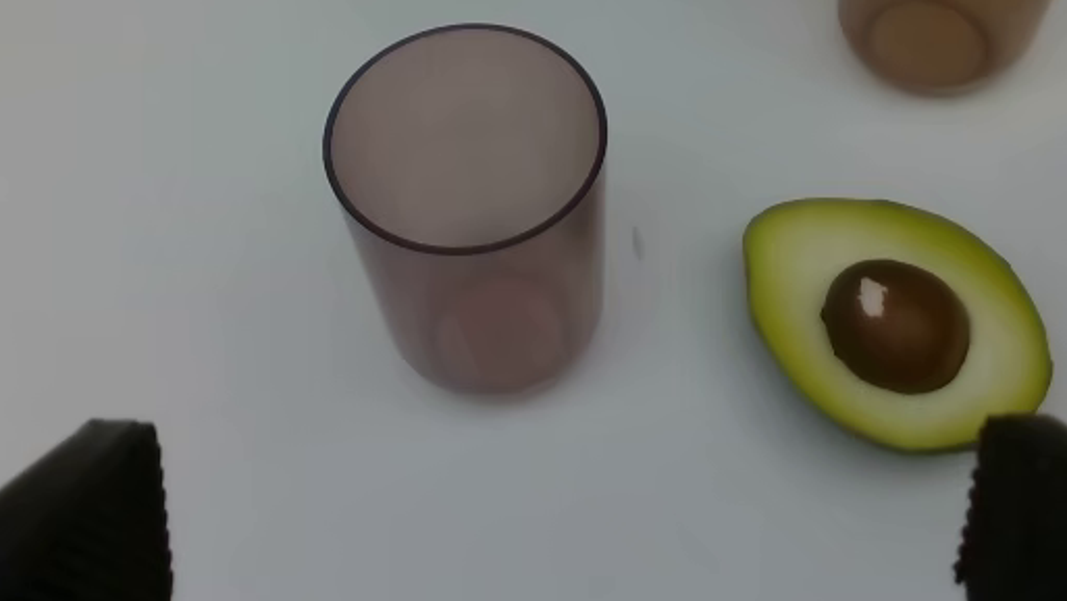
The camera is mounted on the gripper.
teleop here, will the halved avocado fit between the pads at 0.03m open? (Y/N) N.
